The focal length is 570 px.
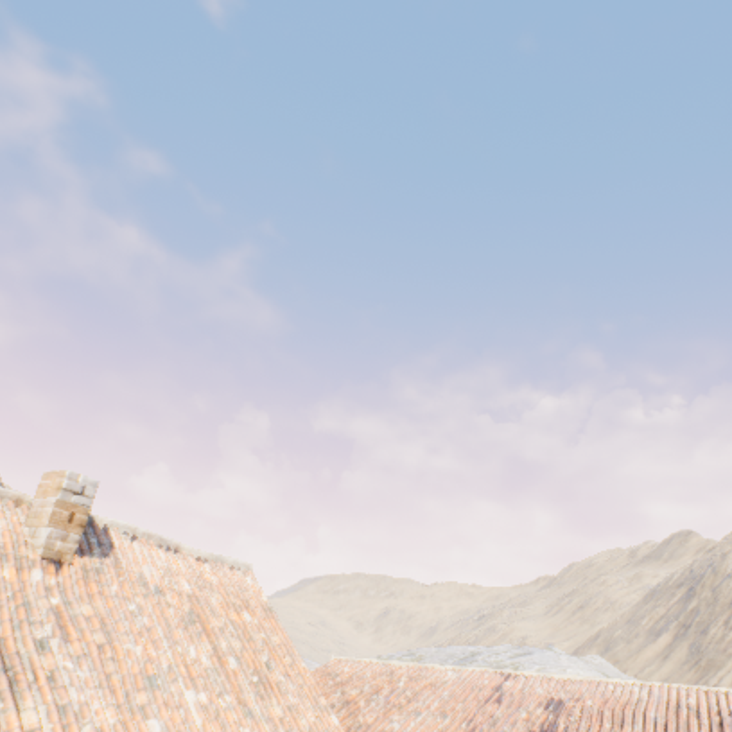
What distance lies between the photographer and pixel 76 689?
20.3ft

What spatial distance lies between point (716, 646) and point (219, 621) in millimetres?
48692

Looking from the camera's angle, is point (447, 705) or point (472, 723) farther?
point (447, 705)

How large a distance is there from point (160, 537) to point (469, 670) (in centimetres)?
856

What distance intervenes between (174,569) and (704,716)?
33.8 feet

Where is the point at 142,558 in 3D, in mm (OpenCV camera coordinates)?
(-3552, 3186, 9314)

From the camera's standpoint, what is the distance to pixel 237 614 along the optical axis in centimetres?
996

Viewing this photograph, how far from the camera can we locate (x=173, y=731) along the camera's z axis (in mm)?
6599

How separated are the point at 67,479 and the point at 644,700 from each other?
38.3 feet

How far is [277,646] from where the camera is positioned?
10.1m

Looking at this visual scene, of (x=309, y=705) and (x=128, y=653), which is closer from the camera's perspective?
(x=128, y=653)

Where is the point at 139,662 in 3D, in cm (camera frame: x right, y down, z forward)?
(-286, 383, 721)

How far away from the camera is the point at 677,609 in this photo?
55.0 metres

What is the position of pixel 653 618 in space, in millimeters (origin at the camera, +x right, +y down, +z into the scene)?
(31800, 27980, 57652)

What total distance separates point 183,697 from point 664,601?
2698 inches

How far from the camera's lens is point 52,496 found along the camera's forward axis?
8.06 meters

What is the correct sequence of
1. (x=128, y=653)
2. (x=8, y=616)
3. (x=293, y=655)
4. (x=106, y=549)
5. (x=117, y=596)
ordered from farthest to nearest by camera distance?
(x=293, y=655), (x=106, y=549), (x=117, y=596), (x=128, y=653), (x=8, y=616)

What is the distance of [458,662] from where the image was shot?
24.6 metres

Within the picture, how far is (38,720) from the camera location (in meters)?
5.56

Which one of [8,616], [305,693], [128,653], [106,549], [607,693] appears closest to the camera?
[8,616]

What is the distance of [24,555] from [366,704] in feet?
26.4

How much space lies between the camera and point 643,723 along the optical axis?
9.78 m

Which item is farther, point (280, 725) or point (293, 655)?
point (293, 655)
